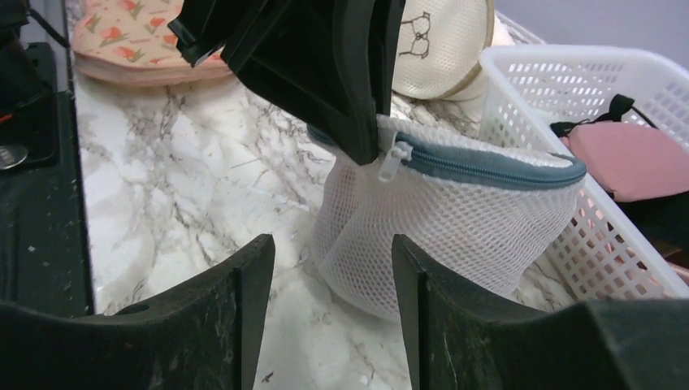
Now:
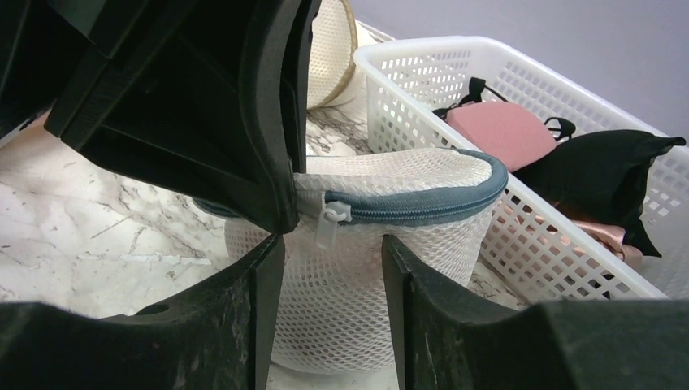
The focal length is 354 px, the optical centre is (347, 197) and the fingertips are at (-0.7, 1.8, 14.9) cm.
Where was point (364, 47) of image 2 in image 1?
[496, 47]
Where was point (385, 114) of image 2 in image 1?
[498, 115]
